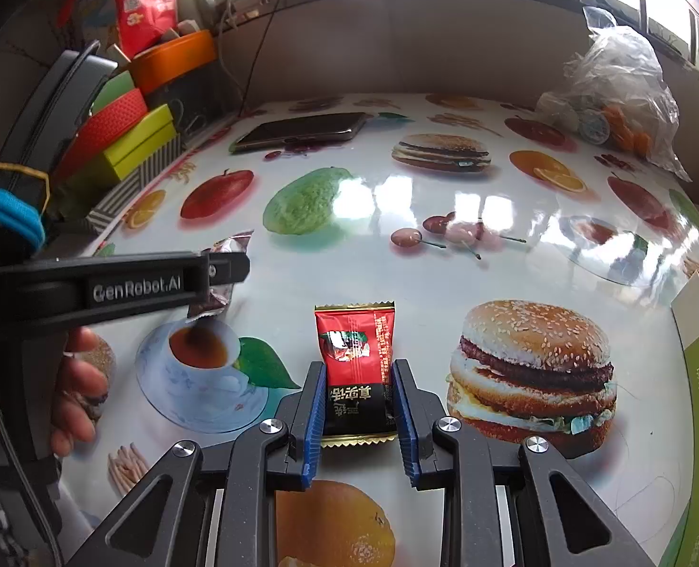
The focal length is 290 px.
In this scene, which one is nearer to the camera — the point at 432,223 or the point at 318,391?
the point at 318,391

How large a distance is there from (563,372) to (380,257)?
0.393ft

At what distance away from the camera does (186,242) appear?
0.221 metres

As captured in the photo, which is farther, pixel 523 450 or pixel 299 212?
pixel 299 212

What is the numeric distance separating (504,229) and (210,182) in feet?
0.955

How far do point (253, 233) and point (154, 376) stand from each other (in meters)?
0.123

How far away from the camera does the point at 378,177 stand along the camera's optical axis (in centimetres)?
22.8

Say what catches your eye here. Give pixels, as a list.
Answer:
- pink candy (231, 243)

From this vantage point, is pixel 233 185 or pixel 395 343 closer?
pixel 395 343

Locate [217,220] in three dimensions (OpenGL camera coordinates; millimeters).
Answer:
(-114, 55, -230)

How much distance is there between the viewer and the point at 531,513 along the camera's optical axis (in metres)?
0.040

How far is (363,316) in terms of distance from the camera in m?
0.132

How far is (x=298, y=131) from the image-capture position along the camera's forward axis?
1.013 feet

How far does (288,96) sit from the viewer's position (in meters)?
0.464

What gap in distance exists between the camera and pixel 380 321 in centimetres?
13.1

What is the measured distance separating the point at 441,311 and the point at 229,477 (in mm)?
121

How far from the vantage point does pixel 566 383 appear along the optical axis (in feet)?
0.341

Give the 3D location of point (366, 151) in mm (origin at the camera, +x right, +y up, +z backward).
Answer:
(16, 128, -263)
